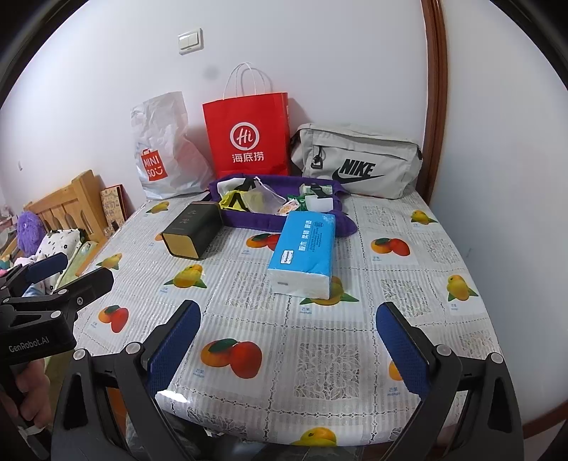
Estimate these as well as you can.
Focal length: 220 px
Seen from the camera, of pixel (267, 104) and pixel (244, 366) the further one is pixel (267, 104).
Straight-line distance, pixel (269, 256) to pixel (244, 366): 213 mm.
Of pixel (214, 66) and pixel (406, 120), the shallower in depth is pixel (214, 66).
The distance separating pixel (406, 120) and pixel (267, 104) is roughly 474 mm.
